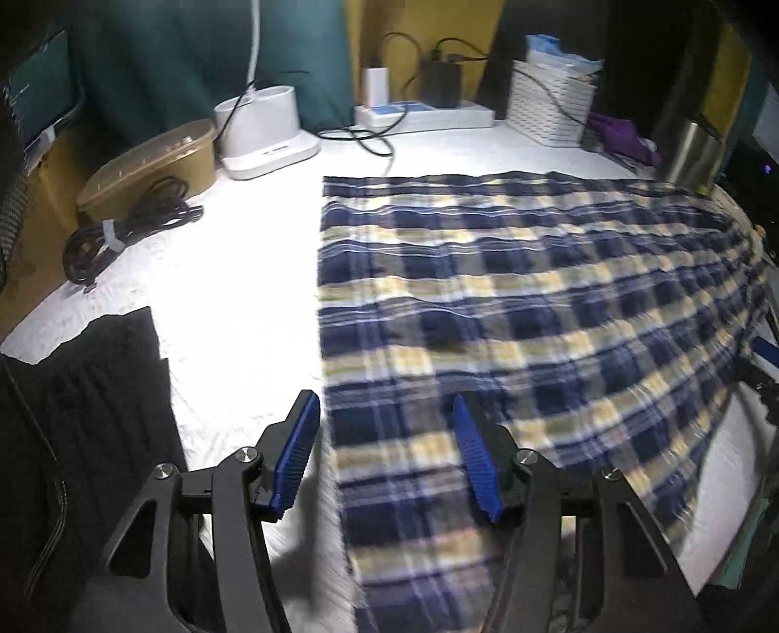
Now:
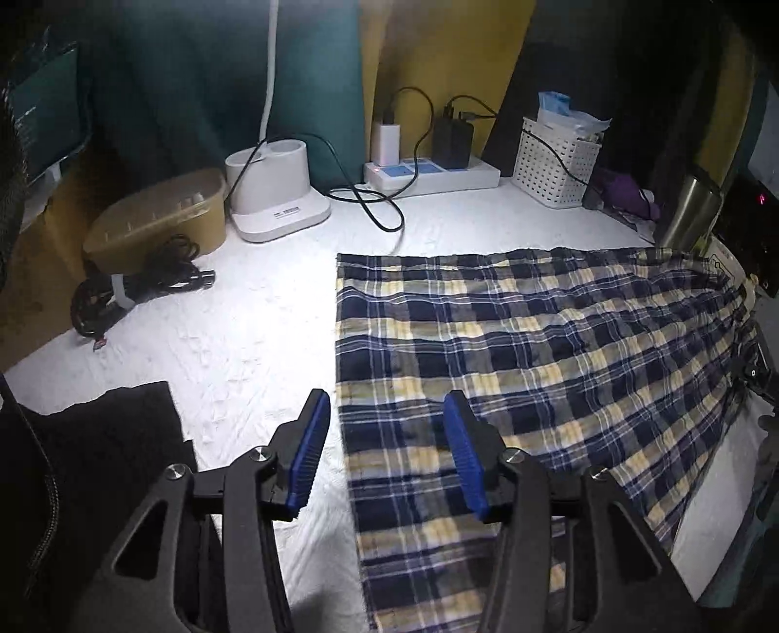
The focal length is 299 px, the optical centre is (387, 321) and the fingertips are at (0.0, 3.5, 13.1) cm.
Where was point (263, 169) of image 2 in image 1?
[251, 112]
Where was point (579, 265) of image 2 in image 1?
[576, 189]
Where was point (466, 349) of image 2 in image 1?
[455, 253]
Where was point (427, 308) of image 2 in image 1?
[414, 217]
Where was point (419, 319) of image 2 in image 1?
[406, 226]
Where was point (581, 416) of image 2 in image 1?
[588, 327]
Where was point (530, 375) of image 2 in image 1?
[526, 279]
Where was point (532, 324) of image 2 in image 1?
[528, 234]
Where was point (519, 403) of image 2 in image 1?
[514, 306]
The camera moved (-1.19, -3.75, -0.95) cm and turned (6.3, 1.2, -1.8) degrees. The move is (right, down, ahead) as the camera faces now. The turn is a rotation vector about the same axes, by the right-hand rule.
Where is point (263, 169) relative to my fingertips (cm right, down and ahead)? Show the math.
Same point in image 1: (251, 112)
Lens distortion: too large to triangulate
Estimated depth ~ 25.1 cm
Right of the camera ~ -12.3 cm
Down from the camera ~ -15.0 cm
From the fingertips = (right, down, depth) - fingertips = (-12.3, -15.0, 25.1) - (0.0, 3.5, 13.1) = (-12.3, -18.5, 12.0) cm
Would the fingertips close on that exact spot? no
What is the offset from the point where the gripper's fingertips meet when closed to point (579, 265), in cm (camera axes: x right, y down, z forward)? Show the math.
Same point in image 1: (576, 189)
Lens distortion: too large to triangulate
Estimated depth ~ 23.6 cm
Right of the camera ~ 18.1 cm
Down from the camera ~ -5.2 cm
From the fingertips = (right, down, depth) - fingertips = (18.1, -5.2, 23.6) - (0.0, 3.5, 13.1) = (18.1, -8.7, 10.5) cm
Would the fingertips close on that exact spot? no
